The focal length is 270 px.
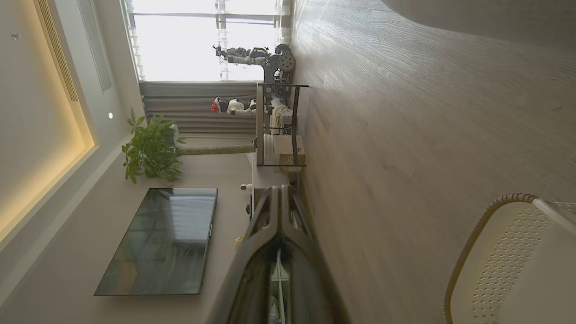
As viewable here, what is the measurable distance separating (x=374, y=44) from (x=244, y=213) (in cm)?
200.9

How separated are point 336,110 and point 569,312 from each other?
4.321 feet

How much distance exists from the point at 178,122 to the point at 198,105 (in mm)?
431

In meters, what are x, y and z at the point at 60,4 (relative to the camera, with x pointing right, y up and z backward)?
(-2.530, 1.752, -2.749)

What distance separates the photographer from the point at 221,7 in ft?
11.042

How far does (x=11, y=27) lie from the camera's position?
2.278 m

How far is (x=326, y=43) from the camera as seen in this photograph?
5.735 feet

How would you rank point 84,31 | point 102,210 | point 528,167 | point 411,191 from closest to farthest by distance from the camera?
point 528,167 → point 411,191 → point 102,210 → point 84,31

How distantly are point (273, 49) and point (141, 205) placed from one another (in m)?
2.393

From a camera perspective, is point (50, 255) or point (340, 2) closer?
point (340, 2)

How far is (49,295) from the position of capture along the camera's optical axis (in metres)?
1.985

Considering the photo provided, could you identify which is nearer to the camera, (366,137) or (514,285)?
(514,285)

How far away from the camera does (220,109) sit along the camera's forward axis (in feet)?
11.432

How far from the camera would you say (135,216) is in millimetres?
2549

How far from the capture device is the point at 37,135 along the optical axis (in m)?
2.610

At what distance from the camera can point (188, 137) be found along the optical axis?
3941 mm

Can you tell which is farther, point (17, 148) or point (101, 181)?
point (101, 181)

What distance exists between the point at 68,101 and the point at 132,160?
3.288 feet

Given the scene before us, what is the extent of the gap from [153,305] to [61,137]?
2.312 meters

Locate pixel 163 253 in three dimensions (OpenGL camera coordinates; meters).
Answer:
(-1.013, -0.747, -2.191)

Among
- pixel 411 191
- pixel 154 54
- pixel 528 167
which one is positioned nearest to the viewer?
pixel 528 167

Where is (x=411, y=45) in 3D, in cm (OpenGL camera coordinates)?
(37.4, 35.1, -81.2)

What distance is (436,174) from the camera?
732 millimetres
